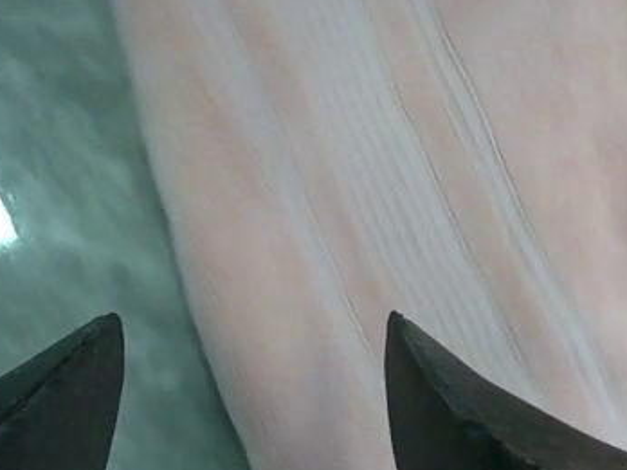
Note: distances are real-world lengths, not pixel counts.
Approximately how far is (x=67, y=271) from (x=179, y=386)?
4.8cm

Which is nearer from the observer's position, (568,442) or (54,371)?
(568,442)

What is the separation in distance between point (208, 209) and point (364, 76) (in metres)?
0.062

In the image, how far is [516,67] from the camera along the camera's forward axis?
22.4 centimetres

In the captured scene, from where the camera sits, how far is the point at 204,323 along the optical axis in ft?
0.697

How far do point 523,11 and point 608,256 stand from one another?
0.082 metres

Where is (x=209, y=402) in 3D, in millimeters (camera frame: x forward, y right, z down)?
(214, -32, 51)

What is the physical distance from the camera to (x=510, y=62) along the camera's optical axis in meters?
0.224

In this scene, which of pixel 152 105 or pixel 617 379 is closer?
pixel 152 105

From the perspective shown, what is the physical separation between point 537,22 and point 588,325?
0.097 meters

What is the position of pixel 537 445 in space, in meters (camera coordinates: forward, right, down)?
(0.083, 0.026, 0.025)

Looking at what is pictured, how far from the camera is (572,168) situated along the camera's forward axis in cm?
22.9

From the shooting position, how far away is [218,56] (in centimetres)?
20.8

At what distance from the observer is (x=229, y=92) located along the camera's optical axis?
0.209m

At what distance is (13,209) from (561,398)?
0.180m

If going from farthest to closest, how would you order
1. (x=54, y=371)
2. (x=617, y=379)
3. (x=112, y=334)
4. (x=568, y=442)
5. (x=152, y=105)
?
1. (x=617, y=379)
2. (x=152, y=105)
3. (x=112, y=334)
4. (x=54, y=371)
5. (x=568, y=442)

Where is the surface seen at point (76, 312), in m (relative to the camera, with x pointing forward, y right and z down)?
(0.206, -0.070, 0.023)

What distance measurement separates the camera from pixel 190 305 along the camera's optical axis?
212 millimetres

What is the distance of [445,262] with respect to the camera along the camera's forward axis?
223mm

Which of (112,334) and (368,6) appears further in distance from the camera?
(368,6)

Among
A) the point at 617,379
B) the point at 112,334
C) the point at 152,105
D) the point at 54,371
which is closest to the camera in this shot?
the point at 54,371

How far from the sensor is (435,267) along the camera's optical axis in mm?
222

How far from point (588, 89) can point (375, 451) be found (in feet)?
0.434
